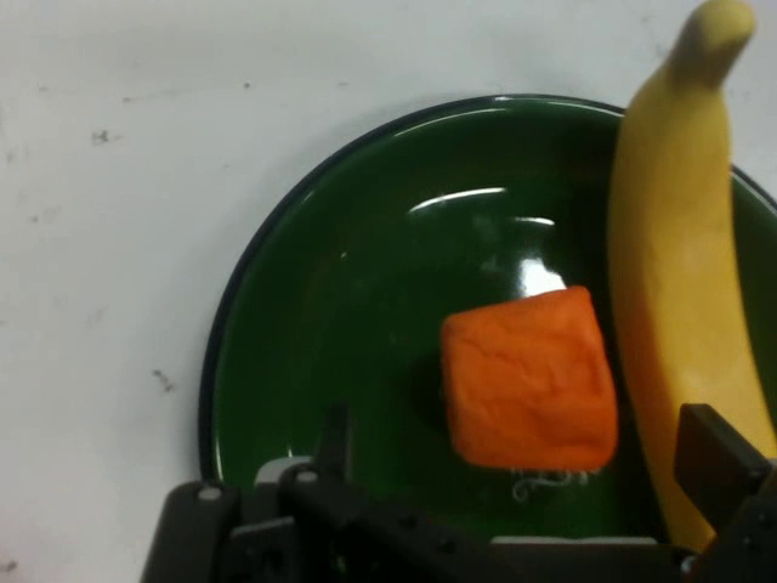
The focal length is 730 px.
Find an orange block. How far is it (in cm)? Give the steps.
Position in the image: (529, 377)
Endpoints: (520, 301), (538, 468)
Apparent size = √((538 - 520)² + (468 - 301)²) = 168 px
True size ≈ 5.1 cm
Distance from the camera = focal length × true size / apparent size = 730 × 5.1 / 168 = 22.2 cm
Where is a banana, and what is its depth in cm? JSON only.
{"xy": [680, 304], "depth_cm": 23.7}
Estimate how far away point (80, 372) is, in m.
0.27
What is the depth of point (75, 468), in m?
0.26
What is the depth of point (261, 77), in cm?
30.3
